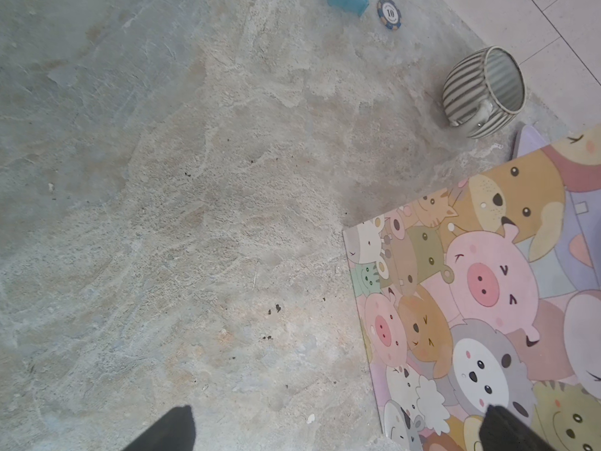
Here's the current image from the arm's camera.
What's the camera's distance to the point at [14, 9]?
I'd say 0.252 m.
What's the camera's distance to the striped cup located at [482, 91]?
I'd say 0.365 m.
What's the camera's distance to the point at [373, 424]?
I'd say 0.305 m.
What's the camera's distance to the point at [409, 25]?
I'd say 0.422 m.
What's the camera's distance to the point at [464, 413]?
I'd say 0.207 m.
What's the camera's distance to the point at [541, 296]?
I'd say 0.150 m.
